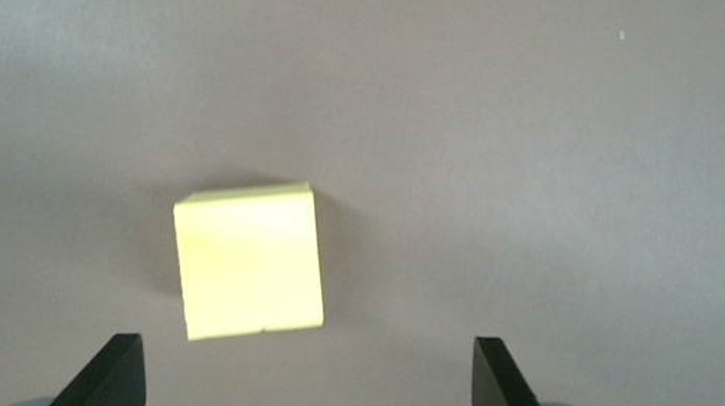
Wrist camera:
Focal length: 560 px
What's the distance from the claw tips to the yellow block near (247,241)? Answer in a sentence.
The yellow block near (247,241) is located 9.6 centimetres from the end effector's fingertips.
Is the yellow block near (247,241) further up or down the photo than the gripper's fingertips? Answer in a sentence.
The yellow block near (247,241) is further up in the photo.
